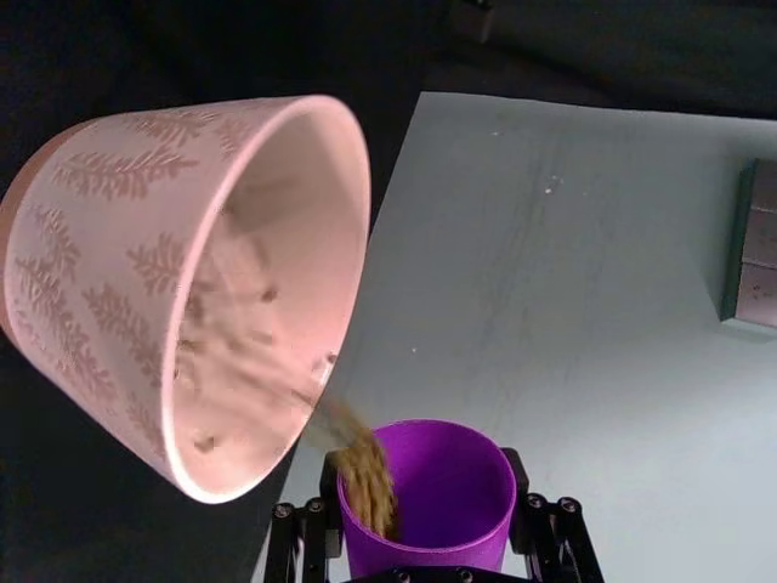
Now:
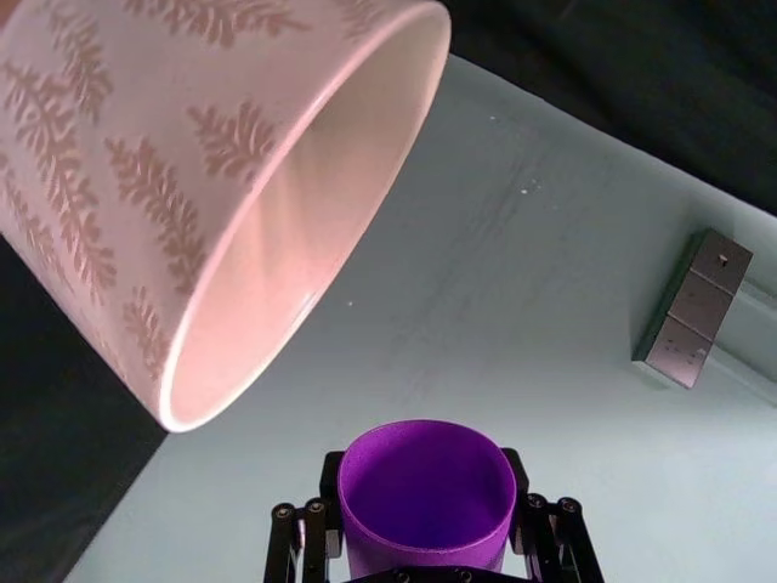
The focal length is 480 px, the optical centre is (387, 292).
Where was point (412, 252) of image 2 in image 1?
[458, 282]
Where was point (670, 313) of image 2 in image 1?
[746, 260]
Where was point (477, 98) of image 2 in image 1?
[475, 121]
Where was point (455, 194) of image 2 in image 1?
[482, 215]
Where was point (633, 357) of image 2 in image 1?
[721, 317]
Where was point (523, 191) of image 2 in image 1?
[547, 190]
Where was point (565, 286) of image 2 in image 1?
[621, 267]
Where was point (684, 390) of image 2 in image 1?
out of view
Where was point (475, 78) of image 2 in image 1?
[466, 103]
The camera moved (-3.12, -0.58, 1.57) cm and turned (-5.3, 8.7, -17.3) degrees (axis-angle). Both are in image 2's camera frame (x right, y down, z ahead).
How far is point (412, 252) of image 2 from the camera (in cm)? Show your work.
In image 1: (458, 282)
Lens distortion: small
Without the rotation = (458, 282) rotated by (5.3, -8.7, 17.3) degrees = (392, 249)
Parallax in x = 392 - 412 = -20 px
Pixels from centre = 392 - 387 = 5 px
Depth = (focal length * move right - pixels from centre * move ahead) / parallax = (480 * (-3.12) - 5 * 1.57) / (-20) = (-1497.6 - 7.85) / (-20) = -1505.45 / (-20) = 75.3 cm
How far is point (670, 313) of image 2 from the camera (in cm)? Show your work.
In image 1: (746, 260)
Lens distortion: small
Without the rotation = (746, 260) rotated by (5.3, -8.7, 17.3) degrees = (645, 309)
Parallax in x = 645 - 670 = -25 px
Pixels from centre = 645 - 387 = 258 px
Depth = (focal length * move right - pixels from centre * move ahead) / parallax = (480 * (-3.12) - 258 * 1.57) / (-25) = (-1497.6 - 405.06) / (-25) = -1902.66 / (-25) = 76.1 cm
